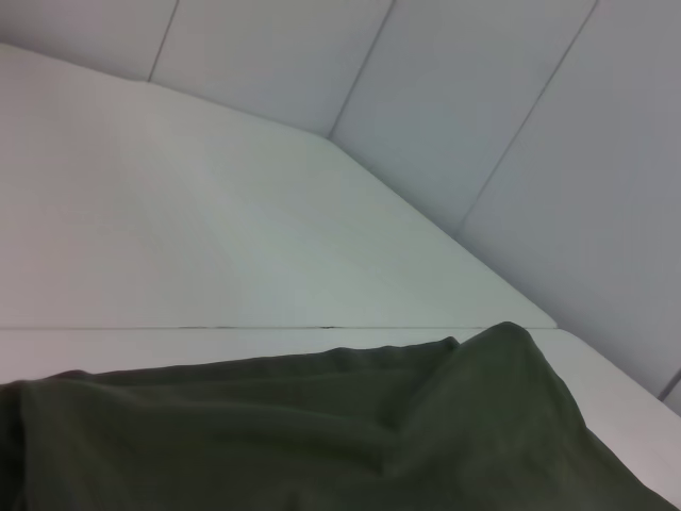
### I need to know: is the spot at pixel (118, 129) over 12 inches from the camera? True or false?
True

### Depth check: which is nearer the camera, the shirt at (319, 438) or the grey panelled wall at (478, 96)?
The shirt

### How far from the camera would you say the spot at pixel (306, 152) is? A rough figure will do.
108 centimeters

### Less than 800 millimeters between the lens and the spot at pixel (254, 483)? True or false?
True

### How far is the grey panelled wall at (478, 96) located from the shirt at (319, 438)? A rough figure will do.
79 centimeters

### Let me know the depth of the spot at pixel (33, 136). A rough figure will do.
62 centimeters

